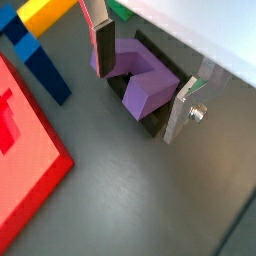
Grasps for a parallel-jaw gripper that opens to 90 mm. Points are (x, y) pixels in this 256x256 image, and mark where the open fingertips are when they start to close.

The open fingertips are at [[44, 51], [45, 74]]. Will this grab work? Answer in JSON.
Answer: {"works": false, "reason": "finger_hits_object"}

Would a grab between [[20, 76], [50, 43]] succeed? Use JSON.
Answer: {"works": true}

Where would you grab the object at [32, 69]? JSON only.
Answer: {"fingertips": [[26, 79], [52, 50]]}

